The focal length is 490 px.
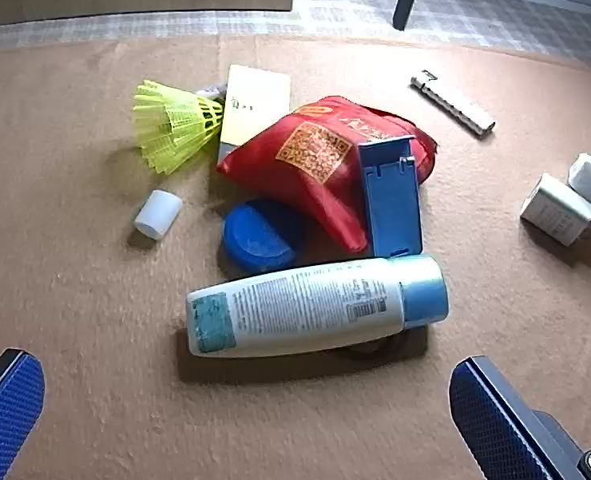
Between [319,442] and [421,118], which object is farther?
[421,118]

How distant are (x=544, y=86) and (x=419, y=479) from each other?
401 mm

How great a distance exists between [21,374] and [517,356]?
0.28 metres

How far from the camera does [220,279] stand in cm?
28.8

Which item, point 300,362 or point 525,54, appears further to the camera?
point 525,54

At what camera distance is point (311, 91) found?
391mm

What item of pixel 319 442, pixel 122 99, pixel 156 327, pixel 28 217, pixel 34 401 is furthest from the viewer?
pixel 122 99

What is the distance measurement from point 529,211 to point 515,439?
11.46 inches

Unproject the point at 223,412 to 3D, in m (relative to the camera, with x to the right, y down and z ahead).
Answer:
(-0.036, 0.091, 0.244)

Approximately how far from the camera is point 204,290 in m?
0.26

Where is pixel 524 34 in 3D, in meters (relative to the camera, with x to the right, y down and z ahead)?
(0.282, -0.240, 0.510)

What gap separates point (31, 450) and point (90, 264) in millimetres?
119

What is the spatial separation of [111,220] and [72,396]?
0.12 metres

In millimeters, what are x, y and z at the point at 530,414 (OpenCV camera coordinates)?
(47, 34, 85)

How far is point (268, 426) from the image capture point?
0.24m

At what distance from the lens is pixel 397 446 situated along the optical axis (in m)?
0.24

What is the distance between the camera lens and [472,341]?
0.928ft

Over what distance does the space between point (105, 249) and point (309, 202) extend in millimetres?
129

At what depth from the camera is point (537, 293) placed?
0.31 m

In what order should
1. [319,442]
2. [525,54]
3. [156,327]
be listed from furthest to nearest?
1. [525,54]
2. [156,327]
3. [319,442]

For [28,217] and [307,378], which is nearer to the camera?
[307,378]

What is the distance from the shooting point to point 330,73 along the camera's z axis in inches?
16.09

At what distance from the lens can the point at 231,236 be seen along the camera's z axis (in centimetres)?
29.1
